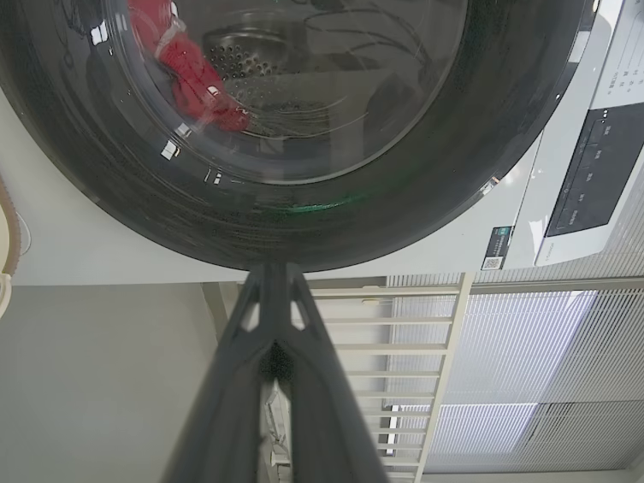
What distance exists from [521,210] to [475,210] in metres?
0.05

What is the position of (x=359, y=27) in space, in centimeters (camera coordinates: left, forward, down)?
(-3.8, 41.5, -21.3)

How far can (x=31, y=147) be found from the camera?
1.310 ft

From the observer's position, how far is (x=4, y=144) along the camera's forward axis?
15.63 inches

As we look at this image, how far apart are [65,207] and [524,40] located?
18.82 inches

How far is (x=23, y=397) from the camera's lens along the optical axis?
63.1 centimetres

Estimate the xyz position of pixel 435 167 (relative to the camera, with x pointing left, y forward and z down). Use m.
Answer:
(-0.108, 0.410, -0.070)

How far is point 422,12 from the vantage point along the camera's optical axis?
0.38m

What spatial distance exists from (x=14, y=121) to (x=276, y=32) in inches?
11.26

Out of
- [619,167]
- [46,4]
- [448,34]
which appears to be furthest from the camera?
[619,167]

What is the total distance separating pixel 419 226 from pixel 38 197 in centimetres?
41.8

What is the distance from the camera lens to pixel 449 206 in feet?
1.37

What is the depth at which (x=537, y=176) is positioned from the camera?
453 mm

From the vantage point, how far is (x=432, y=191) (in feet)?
1.37

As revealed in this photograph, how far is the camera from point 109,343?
3.058ft

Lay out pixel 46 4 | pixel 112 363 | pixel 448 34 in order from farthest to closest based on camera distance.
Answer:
pixel 112 363 > pixel 448 34 > pixel 46 4

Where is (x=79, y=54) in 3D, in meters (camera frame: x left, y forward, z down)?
(0.214, 0.340, -0.166)

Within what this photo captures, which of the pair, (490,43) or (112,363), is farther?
(112,363)

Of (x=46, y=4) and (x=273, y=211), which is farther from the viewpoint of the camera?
(x=273, y=211)

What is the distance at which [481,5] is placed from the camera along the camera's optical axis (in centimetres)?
34.2

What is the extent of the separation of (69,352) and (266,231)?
1.981 feet

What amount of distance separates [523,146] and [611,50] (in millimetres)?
120

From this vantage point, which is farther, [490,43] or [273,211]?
[273,211]
